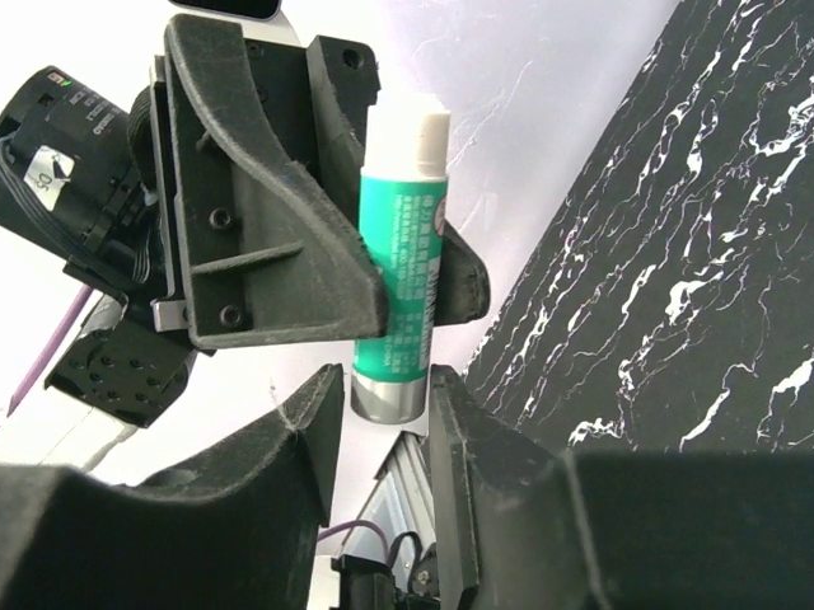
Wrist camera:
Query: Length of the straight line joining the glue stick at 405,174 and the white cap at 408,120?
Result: 11 millimetres
